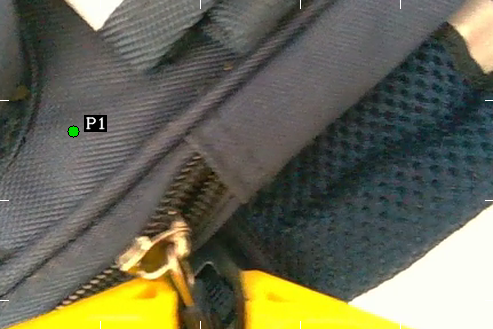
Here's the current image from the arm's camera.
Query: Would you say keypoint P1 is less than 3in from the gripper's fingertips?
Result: yes
